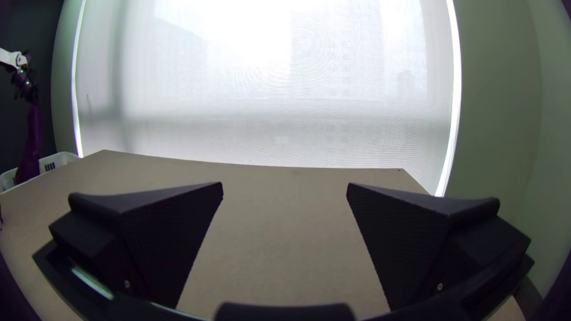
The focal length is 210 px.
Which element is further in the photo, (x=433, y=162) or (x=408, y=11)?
(x=433, y=162)

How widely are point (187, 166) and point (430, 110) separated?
814 millimetres

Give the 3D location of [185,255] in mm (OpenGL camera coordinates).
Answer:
(-41, -49, -66)

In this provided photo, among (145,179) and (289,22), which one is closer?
(145,179)

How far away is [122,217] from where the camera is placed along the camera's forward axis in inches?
1.53

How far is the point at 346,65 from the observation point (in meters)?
0.58

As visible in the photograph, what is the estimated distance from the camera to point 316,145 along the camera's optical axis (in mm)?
642

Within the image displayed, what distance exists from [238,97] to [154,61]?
15.19 inches

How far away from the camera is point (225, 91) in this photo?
63.1 centimetres

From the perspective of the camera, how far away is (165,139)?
2.280 ft

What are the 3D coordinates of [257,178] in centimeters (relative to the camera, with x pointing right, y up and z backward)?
(-7.0, -10.3, -49.0)

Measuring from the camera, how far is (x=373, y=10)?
52.2cm

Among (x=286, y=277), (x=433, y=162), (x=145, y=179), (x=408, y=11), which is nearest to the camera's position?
(x=286, y=277)

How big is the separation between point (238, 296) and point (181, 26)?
2.554ft

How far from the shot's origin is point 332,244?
0.26 meters

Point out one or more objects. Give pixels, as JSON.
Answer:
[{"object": "cloth", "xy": [30, 142]}]

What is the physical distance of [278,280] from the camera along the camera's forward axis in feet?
0.64

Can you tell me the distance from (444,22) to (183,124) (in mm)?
1041
